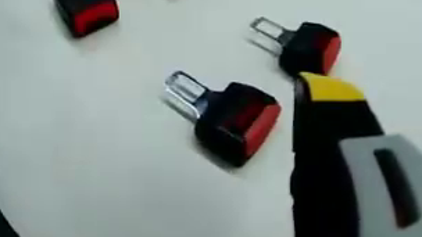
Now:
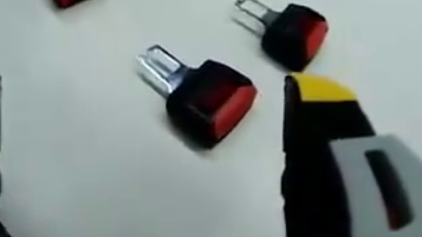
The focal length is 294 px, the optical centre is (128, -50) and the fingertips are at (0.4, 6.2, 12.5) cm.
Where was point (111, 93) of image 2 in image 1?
[137, 119]
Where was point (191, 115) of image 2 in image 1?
[222, 136]
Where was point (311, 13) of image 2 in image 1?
[325, 29]
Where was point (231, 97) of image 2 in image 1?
[258, 117]
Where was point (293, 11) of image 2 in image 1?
[307, 29]
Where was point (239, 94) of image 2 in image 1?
[266, 113]
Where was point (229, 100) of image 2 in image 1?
[257, 119]
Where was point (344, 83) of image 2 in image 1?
[354, 84]
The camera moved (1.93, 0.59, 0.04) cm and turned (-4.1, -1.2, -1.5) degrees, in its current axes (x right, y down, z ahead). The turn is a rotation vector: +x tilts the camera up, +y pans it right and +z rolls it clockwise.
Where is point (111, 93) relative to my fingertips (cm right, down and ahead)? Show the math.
Match in image 1: (137, 119)
Lens distortion: significant, but it mostly cancels in the depth
Corrected for the turn = (137, 119) rotated by (4.1, 1.2, 1.5) degrees = (139, 92)
Parallax in x = 139 - 111 = 28 px
Pixels from centre = 139 - 128 = 11 px
Depth = (focal length * move right - pixels from centre * move ahead) / parallax = (294 * 1.93 - 11 * 0.04) / 28 = (567.42 - 0.44) / 28 = 566.98 / 28 = 20.2 cm
Right of the camera ~ -1.3 cm
Down from the camera ~ 10.7 cm
Offset = (right, down, depth) - fingertips = (-1.3, 10.7, 20.2) - (0.4, 6.2, 12.5) = (-1.7, 4.5, 7.7) cm
Between the fingers? no
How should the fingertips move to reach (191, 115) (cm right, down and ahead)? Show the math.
Match in image 1: (222, 136)
Lens distortion: too large to triangulate
Depth by eye ~ 15.2 cm
Right of the camera ~ 3.7 cm
Down from the camera ~ 9.8 cm
Offset = (right, down, depth) - fingertips = (3.7, 9.8, 15.2) - (0.4, 6.2, 12.5) = (3.3, 3.6, 2.7) cm
Between the fingers? no
